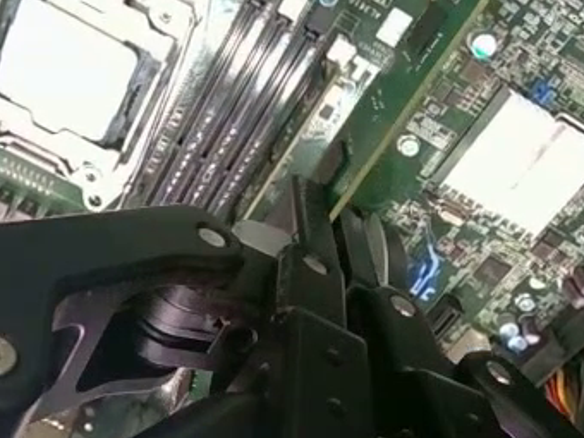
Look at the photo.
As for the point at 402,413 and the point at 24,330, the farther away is the point at 402,413.
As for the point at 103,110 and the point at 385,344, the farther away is the point at 103,110.
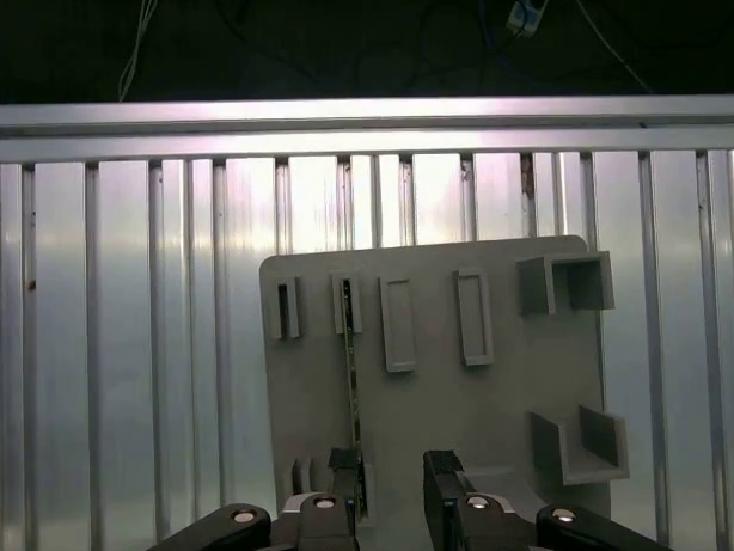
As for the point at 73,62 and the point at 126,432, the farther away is the point at 73,62.
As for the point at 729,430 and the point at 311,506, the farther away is the point at 729,430.
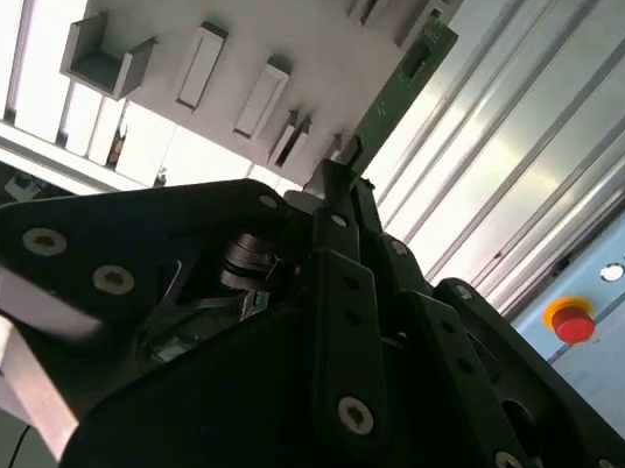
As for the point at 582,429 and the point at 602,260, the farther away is the point at 602,260.
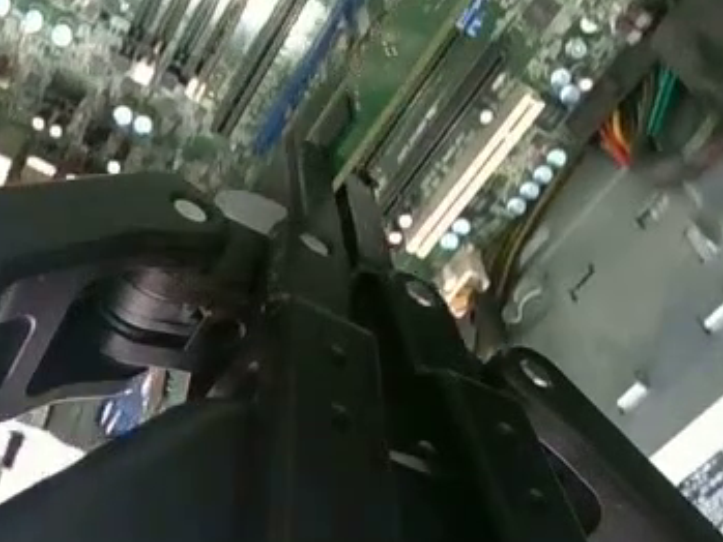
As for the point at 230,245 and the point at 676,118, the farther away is the point at 676,118.
